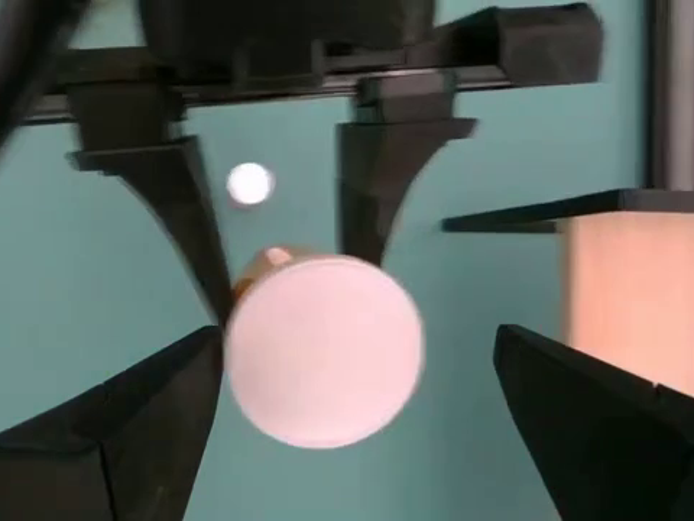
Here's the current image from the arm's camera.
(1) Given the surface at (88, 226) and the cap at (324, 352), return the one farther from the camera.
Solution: The surface at (88, 226).
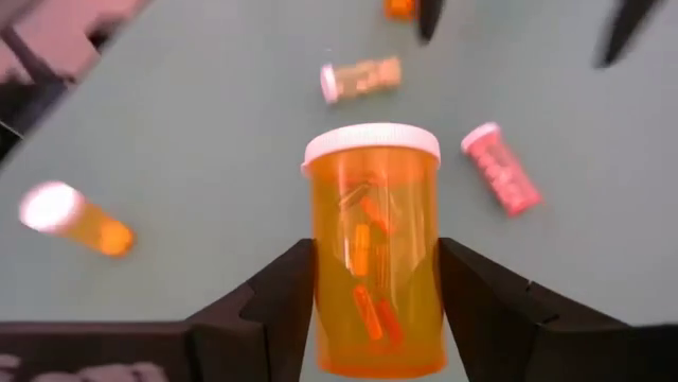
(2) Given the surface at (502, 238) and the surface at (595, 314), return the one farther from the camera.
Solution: The surface at (502, 238).
